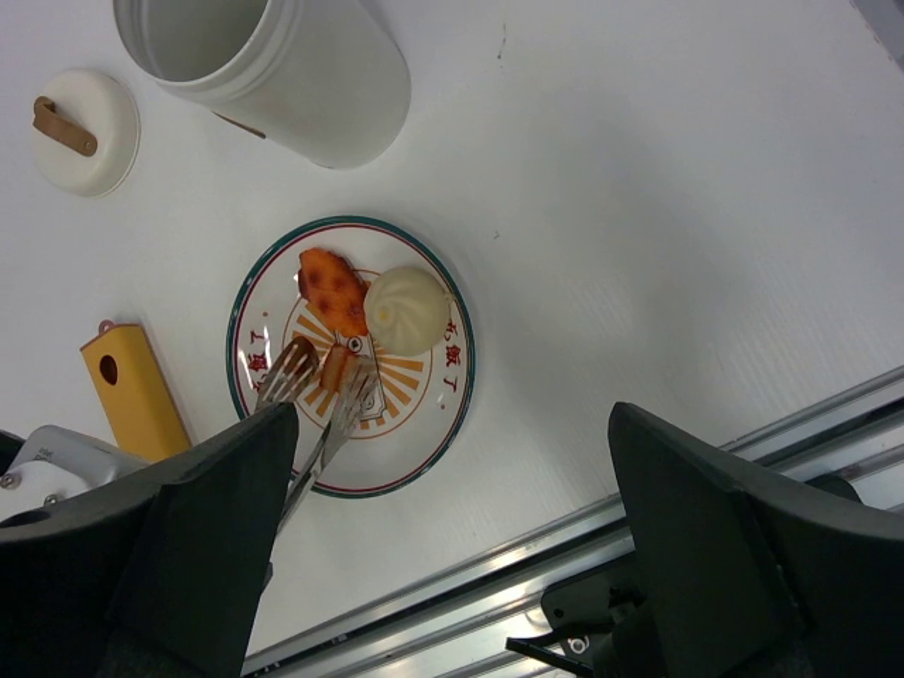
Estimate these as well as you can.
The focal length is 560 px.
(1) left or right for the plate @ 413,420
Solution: left
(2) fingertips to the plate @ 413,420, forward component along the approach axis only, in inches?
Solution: 5.1
